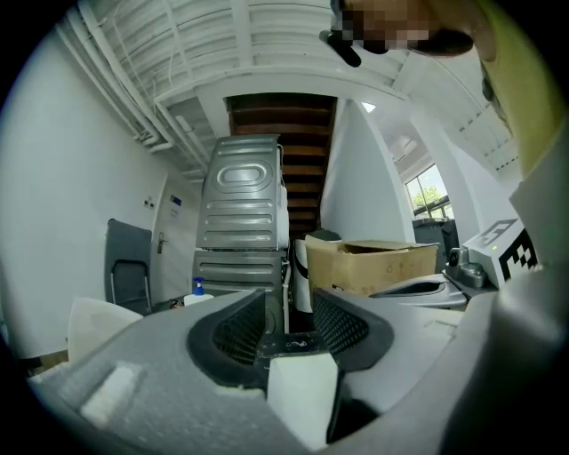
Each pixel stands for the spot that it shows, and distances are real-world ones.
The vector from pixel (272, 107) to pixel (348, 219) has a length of 5 feet.
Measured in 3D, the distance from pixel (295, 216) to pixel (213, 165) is 5 feet.
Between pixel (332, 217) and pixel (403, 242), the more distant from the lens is pixel (332, 217).
